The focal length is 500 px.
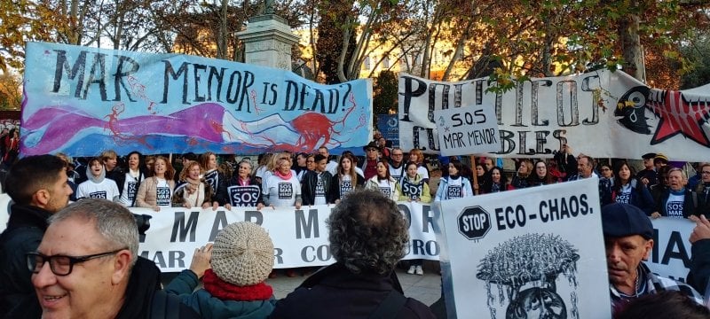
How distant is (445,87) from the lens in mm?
8328

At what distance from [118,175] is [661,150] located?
7395 millimetres

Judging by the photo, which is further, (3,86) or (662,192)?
(3,86)

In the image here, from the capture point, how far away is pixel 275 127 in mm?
8055

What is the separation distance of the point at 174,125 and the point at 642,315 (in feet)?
21.7

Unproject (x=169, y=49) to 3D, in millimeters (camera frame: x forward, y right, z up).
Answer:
(22609, -8399, 5015)

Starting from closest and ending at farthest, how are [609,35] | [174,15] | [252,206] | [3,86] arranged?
[252,206] → [609,35] → [174,15] → [3,86]

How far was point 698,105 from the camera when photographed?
6.32 m

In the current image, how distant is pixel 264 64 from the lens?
946 cm

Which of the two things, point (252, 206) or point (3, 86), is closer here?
point (252, 206)

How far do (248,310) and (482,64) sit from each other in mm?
23148

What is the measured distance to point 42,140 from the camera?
5.66 metres

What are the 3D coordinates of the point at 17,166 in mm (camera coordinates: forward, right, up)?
(2389, -1619, -32)

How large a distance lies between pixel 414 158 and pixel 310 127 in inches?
73.5

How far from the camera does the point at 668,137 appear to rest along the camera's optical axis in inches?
257

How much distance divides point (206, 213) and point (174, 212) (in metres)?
0.36

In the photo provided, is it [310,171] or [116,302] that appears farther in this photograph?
[310,171]

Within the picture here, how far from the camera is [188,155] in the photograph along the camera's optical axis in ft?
25.2

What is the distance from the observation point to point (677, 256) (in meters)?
5.07

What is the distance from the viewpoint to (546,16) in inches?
322

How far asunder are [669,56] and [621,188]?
204 centimetres

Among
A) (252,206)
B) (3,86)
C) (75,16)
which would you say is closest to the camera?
(252,206)

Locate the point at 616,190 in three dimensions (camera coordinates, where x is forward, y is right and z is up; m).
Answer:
(6.79, 3.56, -0.42)
